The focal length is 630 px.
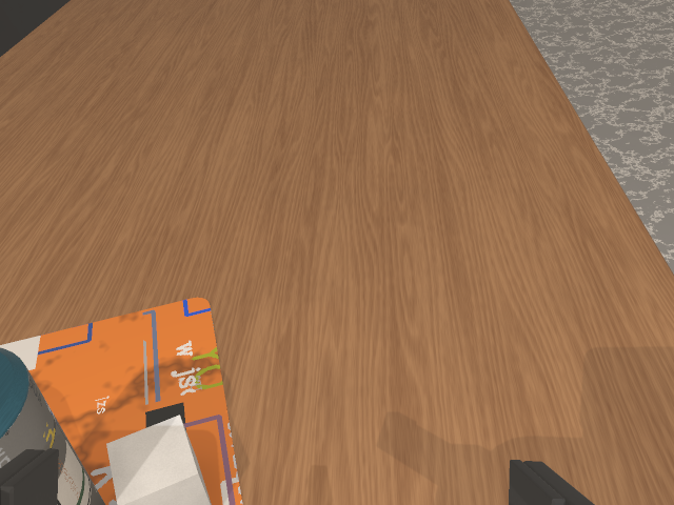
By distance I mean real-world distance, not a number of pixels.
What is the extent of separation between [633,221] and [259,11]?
2.342ft

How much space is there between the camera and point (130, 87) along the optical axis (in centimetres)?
78.9

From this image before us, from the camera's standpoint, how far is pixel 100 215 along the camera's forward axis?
552mm

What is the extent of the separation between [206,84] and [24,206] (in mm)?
285

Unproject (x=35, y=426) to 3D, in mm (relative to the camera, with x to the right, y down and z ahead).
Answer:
(-113, 66, 231)

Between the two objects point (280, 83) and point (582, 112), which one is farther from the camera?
point (582, 112)

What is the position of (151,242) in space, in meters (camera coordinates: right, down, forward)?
(-0.152, -0.008, 0.510)

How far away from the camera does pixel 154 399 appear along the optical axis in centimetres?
37.5

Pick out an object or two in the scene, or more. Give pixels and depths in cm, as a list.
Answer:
- block [157, 467]: 29.2 cm

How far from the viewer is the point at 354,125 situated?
0.638 meters

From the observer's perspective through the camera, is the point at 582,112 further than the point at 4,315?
Yes

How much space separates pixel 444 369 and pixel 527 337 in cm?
5.6

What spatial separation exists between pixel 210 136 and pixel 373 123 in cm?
17.0

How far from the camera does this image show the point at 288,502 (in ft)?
1.036

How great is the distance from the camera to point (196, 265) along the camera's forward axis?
0.479m

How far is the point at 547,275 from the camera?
0.433 meters

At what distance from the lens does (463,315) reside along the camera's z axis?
16.14 inches
